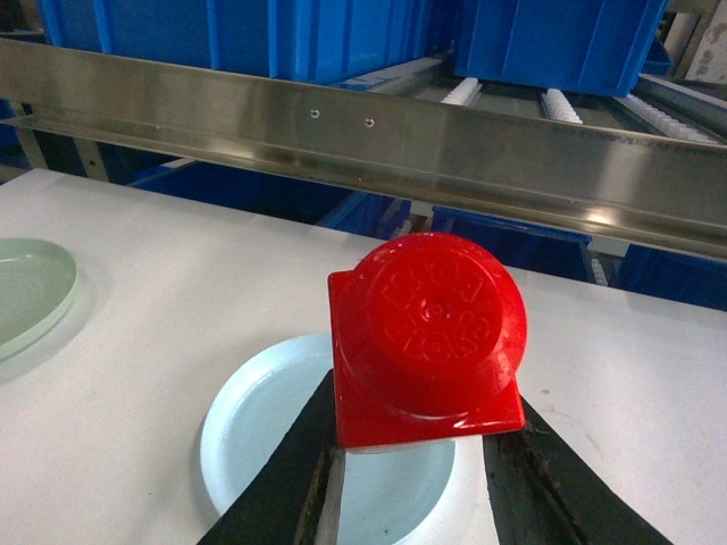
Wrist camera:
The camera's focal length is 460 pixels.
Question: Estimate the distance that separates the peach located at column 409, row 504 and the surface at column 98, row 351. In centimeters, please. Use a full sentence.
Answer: I don't see any peach in this image.

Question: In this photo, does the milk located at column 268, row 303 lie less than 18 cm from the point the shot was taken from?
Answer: I don't see any milk in this image.

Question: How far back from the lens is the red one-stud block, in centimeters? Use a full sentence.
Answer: In camera coordinates, the red one-stud block has a depth of 6.6 cm.

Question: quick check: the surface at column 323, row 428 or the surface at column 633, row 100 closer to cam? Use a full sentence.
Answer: The surface at column 323, row 428 and the surface at column 633, row 100 differ in depth, and the closer of them is the surface at column 323, row 428.

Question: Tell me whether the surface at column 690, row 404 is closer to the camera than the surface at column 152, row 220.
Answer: yes

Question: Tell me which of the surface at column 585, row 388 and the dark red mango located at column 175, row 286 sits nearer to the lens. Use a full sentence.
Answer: I'd need a view that shows the dark red mango, and this one doesn't.

